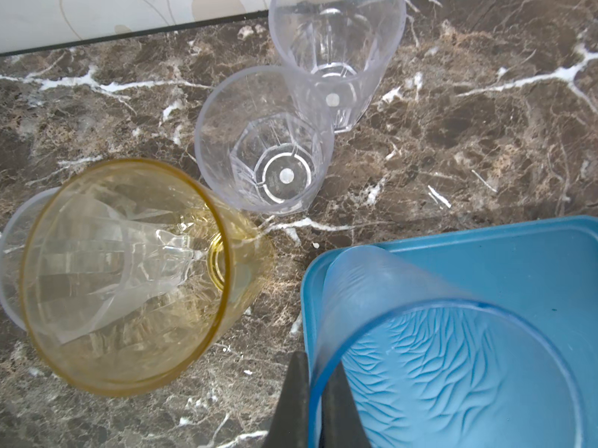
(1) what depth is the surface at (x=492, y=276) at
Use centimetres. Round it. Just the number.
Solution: 20
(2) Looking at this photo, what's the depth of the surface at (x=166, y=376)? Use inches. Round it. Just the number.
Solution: 4
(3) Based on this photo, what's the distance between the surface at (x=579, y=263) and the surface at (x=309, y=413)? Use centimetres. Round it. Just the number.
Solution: 27
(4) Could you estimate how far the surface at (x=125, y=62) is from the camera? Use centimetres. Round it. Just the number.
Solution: 27
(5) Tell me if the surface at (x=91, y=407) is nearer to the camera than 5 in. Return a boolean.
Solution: False
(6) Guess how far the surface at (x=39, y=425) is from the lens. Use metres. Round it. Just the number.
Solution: 0.25
